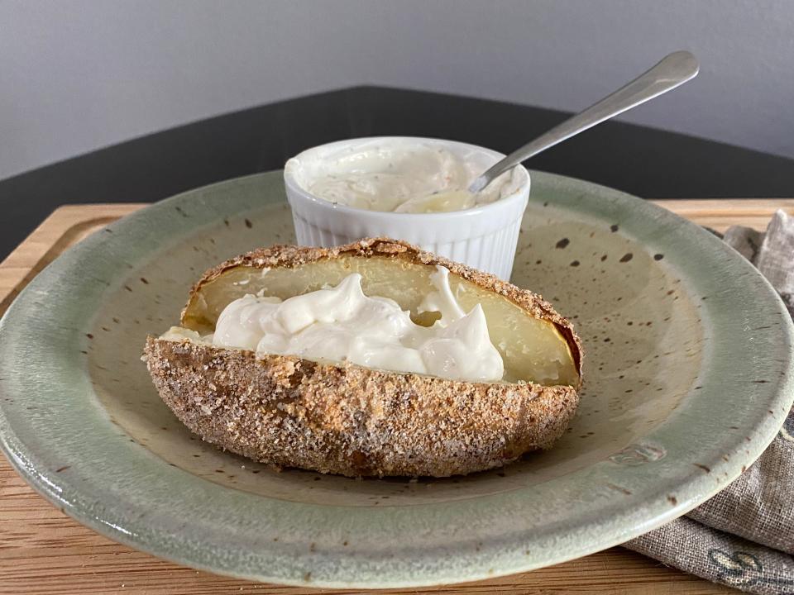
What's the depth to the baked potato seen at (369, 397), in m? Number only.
0.32

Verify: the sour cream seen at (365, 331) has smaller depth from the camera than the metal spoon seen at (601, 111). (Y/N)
Y

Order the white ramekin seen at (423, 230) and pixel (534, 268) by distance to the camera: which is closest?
white ramekin seen at (423, 230)

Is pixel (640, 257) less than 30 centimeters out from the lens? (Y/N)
N

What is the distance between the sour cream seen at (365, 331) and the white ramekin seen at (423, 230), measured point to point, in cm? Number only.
7

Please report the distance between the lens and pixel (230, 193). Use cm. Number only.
49

